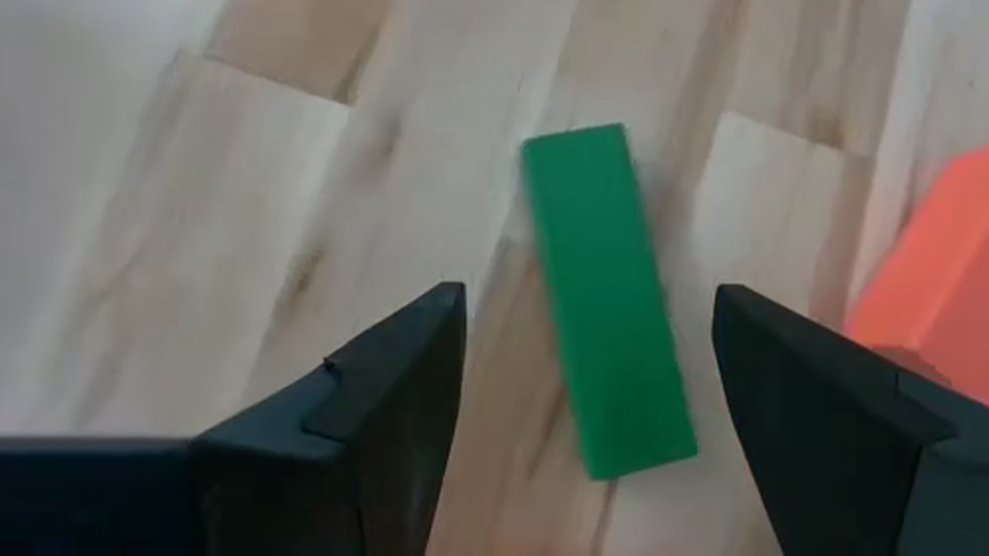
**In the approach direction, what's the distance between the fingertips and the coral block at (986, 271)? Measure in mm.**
Approx. 25 millimeters

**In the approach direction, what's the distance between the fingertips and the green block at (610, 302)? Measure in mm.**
Approx. 27 millimeters

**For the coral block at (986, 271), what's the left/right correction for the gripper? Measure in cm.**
8.3 centimeters right

